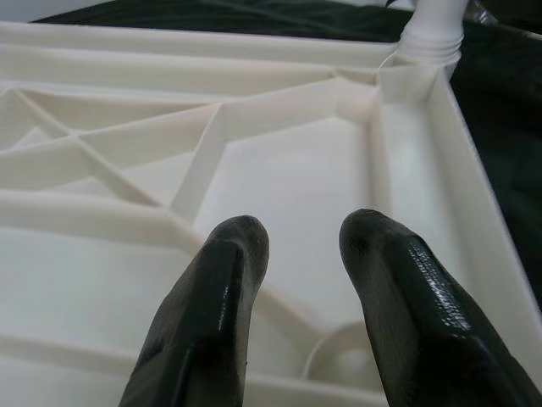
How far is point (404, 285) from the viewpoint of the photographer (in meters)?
0.064

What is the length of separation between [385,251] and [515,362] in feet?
0.092

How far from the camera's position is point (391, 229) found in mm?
78

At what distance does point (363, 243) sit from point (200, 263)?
3.9cm

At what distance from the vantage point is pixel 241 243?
0.076 m

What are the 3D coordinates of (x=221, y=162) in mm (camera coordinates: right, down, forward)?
(-28, -21, 183)

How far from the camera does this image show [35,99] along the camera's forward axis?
0.210 meters

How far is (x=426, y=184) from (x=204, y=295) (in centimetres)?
13.9

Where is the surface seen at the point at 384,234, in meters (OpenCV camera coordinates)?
(0.025, 0.007, 0.077)

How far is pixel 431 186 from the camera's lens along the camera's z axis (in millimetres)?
167

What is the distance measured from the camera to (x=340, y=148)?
193mm

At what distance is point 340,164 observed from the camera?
7.25 inches

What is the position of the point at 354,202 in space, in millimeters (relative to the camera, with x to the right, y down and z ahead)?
(38, 0, 162)

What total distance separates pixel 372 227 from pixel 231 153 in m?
0.120

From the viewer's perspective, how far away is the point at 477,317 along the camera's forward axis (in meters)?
0.059

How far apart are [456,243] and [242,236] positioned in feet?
0.330

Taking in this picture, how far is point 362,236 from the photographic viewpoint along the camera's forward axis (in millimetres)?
85
